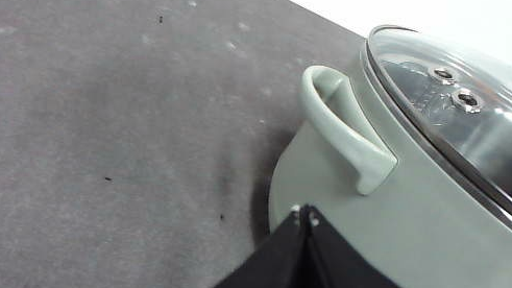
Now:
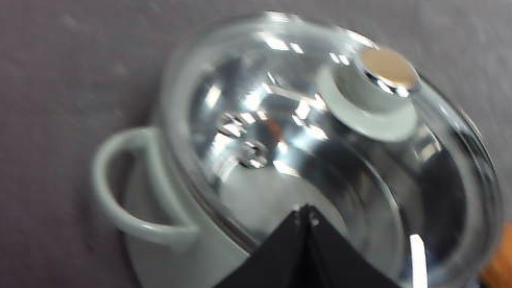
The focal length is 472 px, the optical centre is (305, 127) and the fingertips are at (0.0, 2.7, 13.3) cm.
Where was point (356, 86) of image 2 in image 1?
out of view
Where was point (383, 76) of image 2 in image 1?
out of view
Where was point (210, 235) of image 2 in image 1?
[414, 165]
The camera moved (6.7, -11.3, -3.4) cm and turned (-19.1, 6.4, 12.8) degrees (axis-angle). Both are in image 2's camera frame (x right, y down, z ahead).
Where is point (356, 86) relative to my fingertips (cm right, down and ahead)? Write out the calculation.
In image 1: out of view, so can't triangulate
Depth by eye ≈ 27.7 cm
Right of the camera = (x - centre x) × depth / focal length = (356 - 305) × 27.7 / 472 = 3.0 cm
Down from the camera = (y - centre y) × depth / focal length = (86 - 127) × 27.7 / 472 = -2.4 cm
From the fingertips = (right, down, depth) - fingertips = (3.0, -2.4, 27.7) - (0.0, 2.7, 13.3) = (3.0, -5.1, 14.4) cm
Between the fingers? no
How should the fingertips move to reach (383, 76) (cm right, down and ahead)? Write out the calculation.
In image 1: out of view, so can't triangulate
Depth by eye ≈ 27.2 cm
Right of the camera = (x - centre x) × depth / focal length = (383 - 305) × 27.2 / 472 = 4.5 cm
Down from the camera = (y - centre y) × depth / focal length = (76 - 127) × 27.2 / 472 = -2.9 cm
From the fingertips = (right, down, depth) - fingertips = (4.5, -2.9, 27.2) - (0.0, 2.7, 13.3) = (4.5, -5.6, 13.9) cm
Between the fingers? no
